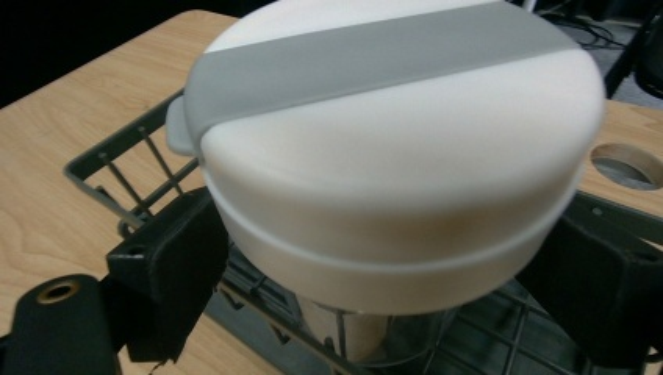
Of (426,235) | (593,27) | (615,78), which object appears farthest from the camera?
(593,27)

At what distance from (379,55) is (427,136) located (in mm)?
20

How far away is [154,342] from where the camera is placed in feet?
0.213

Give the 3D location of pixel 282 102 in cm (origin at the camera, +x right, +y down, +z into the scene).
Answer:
(-0.7, -1.3, 5.0)

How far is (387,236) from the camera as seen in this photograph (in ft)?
0.138

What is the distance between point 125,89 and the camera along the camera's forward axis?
1.205 feet

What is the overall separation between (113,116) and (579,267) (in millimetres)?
387

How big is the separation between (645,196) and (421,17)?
268 millimetres

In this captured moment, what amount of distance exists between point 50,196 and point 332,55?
31.0 centimetres

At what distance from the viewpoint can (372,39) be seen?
0.197 ft

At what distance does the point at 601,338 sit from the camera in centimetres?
6.6

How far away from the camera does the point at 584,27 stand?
5.164ft

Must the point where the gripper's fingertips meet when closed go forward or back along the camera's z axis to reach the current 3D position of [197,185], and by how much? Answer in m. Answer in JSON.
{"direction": "forward", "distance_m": 0.155}

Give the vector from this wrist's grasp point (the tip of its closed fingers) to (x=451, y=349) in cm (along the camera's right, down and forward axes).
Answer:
(5.3, 7.7, 6.2)

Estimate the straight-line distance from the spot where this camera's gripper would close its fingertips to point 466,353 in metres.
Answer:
0.116

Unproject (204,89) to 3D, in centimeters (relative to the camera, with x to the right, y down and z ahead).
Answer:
(-2.4, -1.8, 6.4)

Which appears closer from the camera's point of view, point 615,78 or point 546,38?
point 546,38

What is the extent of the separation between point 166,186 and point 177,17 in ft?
1.342

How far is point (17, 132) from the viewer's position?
32.7 cm

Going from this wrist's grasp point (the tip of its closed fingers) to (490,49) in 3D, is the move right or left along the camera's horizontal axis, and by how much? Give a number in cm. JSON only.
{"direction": "right", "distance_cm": 1.7}

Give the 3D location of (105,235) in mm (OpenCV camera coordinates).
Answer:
(-161, 34, 241)

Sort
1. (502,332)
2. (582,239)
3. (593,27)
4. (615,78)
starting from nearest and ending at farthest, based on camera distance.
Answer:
(582,239)
(502,332)
(615,78)
(593,27)

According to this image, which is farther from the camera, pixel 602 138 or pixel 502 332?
pixel 602 138

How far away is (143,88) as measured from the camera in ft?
1.204

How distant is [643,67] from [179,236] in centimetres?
91.6

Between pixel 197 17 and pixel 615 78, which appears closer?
pixel 197 17

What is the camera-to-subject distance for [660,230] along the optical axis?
0.355 ft
